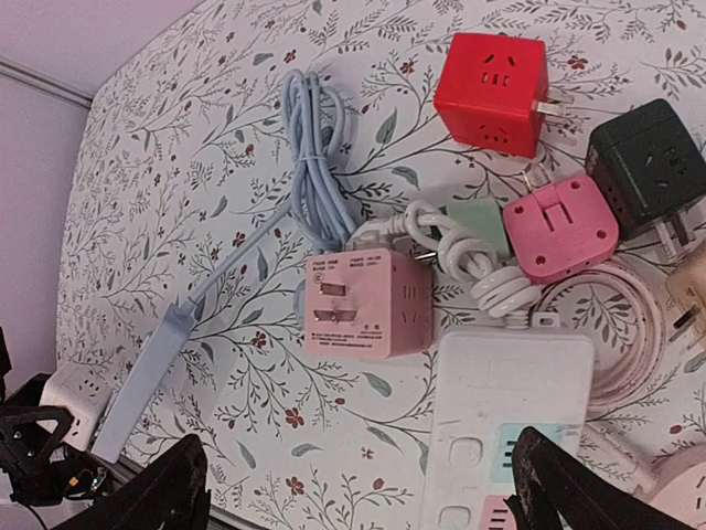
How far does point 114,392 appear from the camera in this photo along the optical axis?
0.295 meters

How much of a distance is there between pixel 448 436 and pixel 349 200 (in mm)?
191

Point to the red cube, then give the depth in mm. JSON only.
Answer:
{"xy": [490, 91], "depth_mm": 189}

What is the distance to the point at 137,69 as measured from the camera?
1.843 ft

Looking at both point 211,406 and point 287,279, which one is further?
point 211,406

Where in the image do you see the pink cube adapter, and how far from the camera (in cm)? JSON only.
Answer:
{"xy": [364, 300], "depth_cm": 20.6}

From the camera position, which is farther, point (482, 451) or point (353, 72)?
point (353, 72)

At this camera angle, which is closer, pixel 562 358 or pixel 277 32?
pixel 562 358

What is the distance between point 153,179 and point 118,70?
42.0 centimetres

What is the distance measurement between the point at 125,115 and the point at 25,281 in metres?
0.401

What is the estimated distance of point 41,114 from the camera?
59.4 centimetres

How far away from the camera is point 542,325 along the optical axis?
0.180m

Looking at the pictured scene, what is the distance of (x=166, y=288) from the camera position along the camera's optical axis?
0.396 metres

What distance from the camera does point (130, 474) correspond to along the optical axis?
40.7cm

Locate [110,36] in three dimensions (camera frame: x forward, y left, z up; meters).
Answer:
(0.523, 0.465, 0.431)

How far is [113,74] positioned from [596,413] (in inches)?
37.55

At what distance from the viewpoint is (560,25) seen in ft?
0.735

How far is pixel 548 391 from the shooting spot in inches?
6.08

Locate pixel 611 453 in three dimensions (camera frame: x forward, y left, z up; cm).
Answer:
(17.6, -16.0, -11.8)
